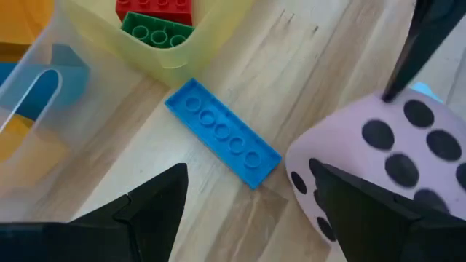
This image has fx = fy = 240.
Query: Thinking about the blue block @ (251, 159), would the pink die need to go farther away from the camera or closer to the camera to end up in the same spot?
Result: Farther
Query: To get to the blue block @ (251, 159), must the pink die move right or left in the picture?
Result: Left
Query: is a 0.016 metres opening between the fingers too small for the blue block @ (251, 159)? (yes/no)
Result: Yes
